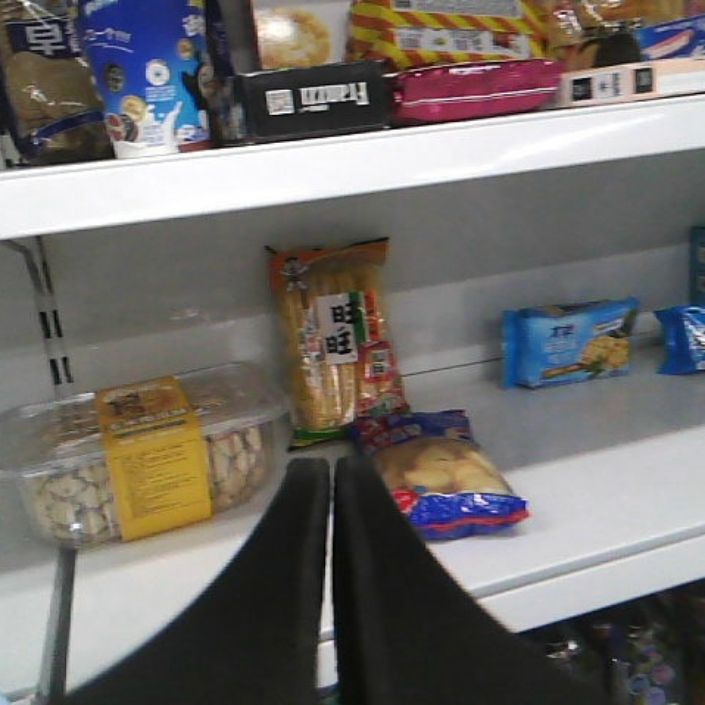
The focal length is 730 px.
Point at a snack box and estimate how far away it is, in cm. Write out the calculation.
Pixel: (50, 448)
Edges: (17, 484), (270, 432)
Apparent size = √((270 − 17)² + (484 − 432)²) = 258 px
Physical size ≈ 20.1 cm
Distance from the camera = focal length × physical size ÷ apparent size = 730 × 20.1 ÷ 258 = 56.9 cm
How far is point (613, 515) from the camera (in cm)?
55.5
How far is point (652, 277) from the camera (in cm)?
91.7
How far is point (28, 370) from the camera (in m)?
0.728
